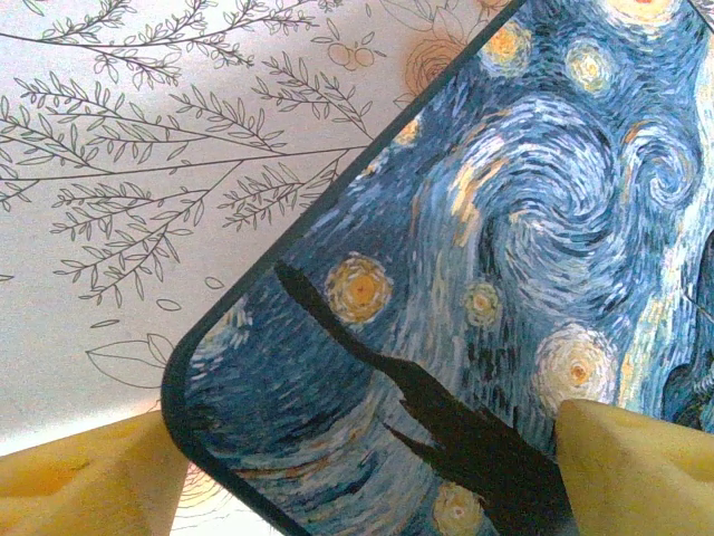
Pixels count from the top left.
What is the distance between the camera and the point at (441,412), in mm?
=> That's 86 mm.
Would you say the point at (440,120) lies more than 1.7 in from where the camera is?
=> Yes
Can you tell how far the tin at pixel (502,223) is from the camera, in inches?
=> Close to 3.7 in.
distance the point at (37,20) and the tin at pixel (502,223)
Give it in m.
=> Somewhere around 0.159 m.
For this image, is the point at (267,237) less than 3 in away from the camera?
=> No
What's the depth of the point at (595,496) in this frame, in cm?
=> The depth is 7.8 cm.
